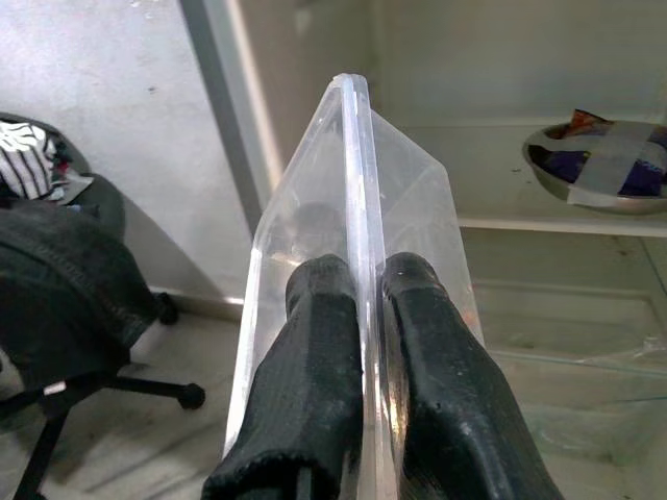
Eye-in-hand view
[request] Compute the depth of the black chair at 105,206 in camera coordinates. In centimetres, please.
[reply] 86.4
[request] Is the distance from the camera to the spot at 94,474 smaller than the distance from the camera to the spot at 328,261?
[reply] No
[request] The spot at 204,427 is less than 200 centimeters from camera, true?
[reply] Yes
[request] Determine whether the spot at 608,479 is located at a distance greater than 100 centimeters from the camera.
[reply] No
